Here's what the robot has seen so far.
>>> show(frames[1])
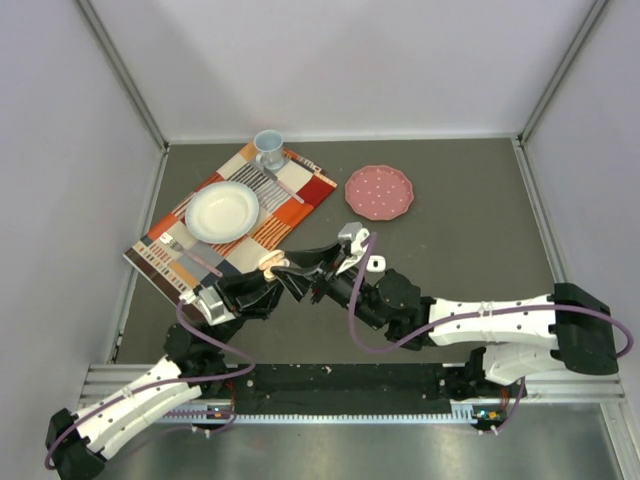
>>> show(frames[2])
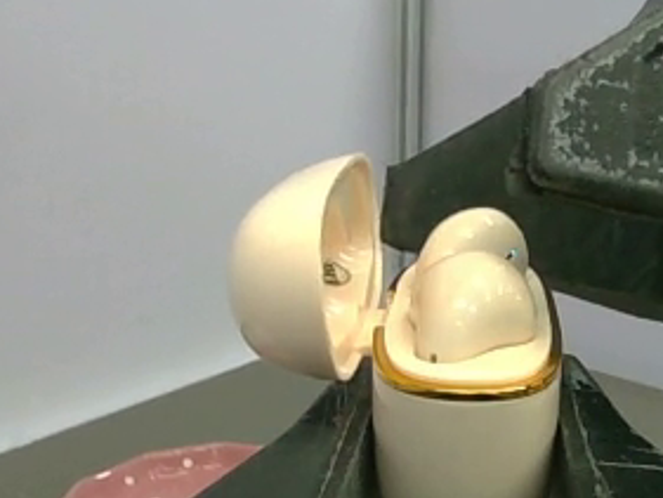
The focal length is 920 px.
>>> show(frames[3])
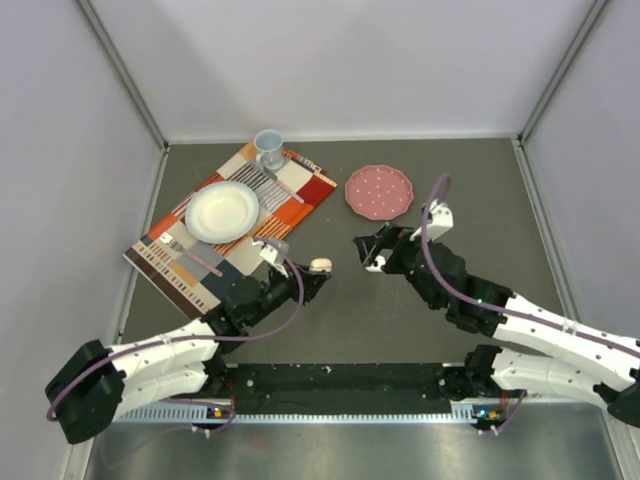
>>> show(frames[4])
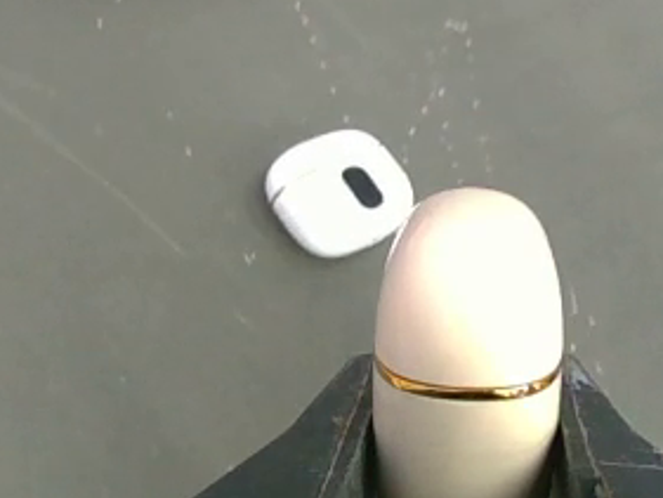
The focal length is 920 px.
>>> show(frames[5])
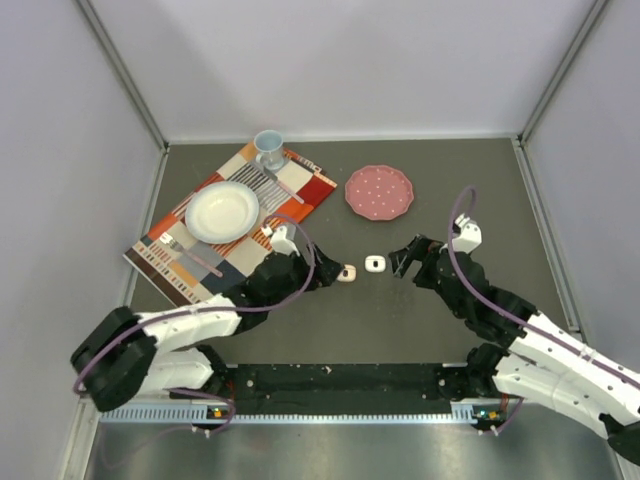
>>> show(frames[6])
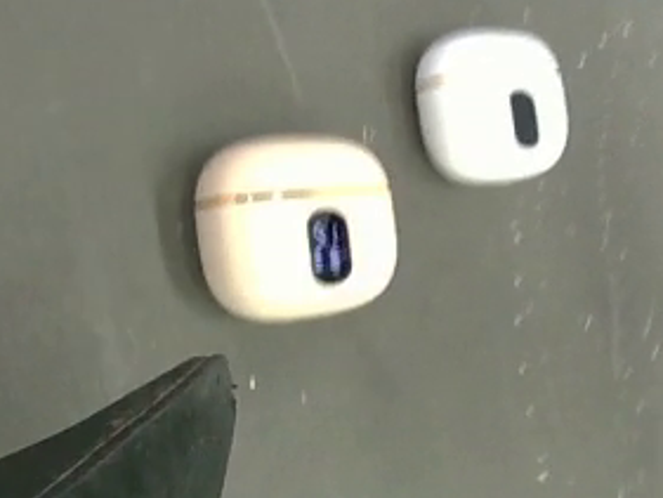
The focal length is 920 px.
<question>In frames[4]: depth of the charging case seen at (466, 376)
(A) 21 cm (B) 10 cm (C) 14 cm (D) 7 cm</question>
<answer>(B)</answer>
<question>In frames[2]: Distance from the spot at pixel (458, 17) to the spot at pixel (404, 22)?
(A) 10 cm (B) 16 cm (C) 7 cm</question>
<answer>(C)</answer>
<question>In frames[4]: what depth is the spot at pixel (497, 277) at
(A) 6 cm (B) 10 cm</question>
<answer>(B)</answer>
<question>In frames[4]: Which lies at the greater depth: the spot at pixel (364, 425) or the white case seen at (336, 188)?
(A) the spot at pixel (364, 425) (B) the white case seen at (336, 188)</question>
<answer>(B)</answer>
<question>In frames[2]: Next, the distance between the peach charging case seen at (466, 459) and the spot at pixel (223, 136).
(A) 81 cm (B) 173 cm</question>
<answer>(A)</answer>
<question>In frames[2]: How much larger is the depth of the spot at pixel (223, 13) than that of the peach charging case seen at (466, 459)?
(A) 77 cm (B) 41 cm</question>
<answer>(A)</answer>
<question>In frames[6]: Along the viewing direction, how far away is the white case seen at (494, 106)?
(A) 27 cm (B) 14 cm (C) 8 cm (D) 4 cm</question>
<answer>(A)</answer>
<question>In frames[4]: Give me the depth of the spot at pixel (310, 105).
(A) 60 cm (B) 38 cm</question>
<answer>(B)</answer>
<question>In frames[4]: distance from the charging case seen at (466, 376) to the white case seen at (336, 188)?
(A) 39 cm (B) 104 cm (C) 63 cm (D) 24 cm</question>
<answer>(D)</answer>
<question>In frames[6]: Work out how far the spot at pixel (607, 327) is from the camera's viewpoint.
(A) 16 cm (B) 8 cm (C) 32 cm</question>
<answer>(C)</answer>
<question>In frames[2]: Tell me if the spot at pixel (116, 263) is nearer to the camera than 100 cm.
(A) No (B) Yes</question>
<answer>(B)</answer>
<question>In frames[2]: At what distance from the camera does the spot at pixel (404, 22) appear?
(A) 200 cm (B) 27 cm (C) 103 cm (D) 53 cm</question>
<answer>(C)</answer>
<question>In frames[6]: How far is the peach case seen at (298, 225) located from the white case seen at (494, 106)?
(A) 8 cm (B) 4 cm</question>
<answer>(A)</answer>
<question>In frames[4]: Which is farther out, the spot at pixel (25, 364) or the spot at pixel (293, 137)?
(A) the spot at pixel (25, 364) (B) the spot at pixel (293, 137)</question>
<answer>(B)</answer>
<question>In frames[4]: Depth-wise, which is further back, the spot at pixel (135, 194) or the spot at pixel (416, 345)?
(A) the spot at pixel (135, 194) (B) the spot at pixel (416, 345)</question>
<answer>(A)</answer>
